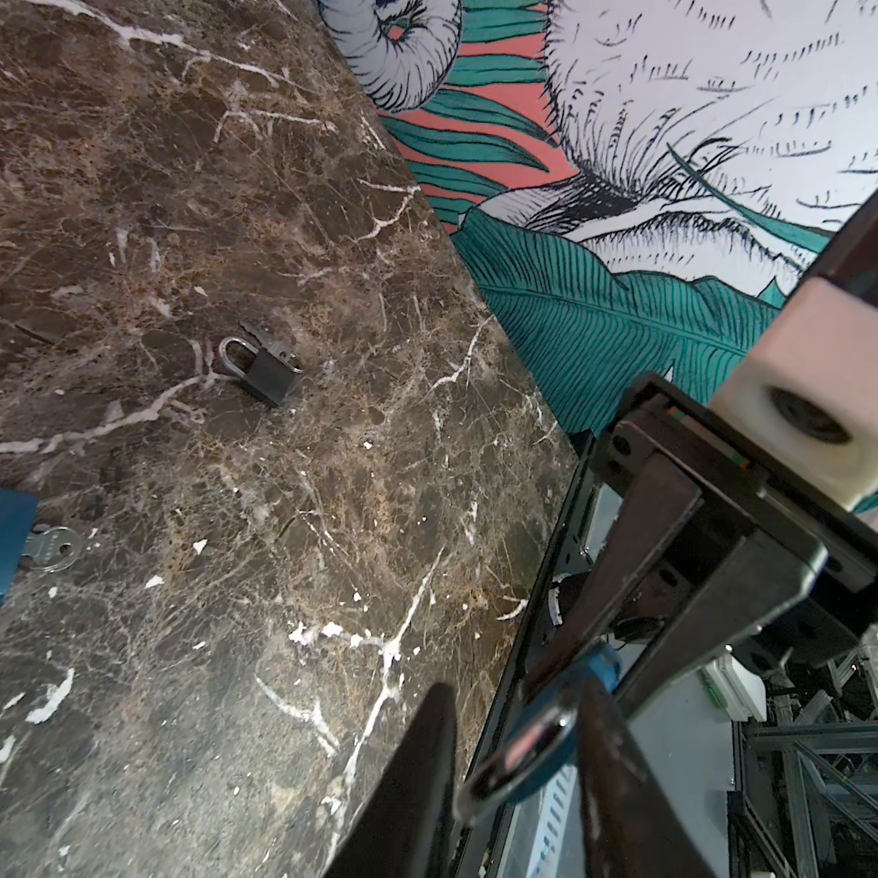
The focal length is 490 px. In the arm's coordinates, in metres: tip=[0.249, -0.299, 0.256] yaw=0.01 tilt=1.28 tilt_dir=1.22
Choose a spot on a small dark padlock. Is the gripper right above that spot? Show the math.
Small dark padlock: pixel (268, 376)
Going straight down, the gripper lands at: (77, 777)
Error right in the picture ~ 0.012 m
Error up in the picture ~ 0.220 m
Picture right, in the arm's axes = (cos(yaw), sin(yaw)) = (cos(0.01), sin(0.01)) = (1.000, 0.010)
Picture up, in the arm's axes = (-sin(yaw), cos(yaw)) = (-0.010, 1.000)
Move = error right * picture right + error up * picture up = 0.012 * (1.000, 0.010) + 0.220 * (-0.010, 1.000) = (0.010, 0.220) m
Goal = tip + move = (0.249, -0.299) + (0.010, 0.220) = (0.259, -0.079) m
Distance to move = sqrt(0.010**2 + 0.220**2) = 0.220 m
Lined up (within 0.02 m)? 0.220 >= 0.02, so no
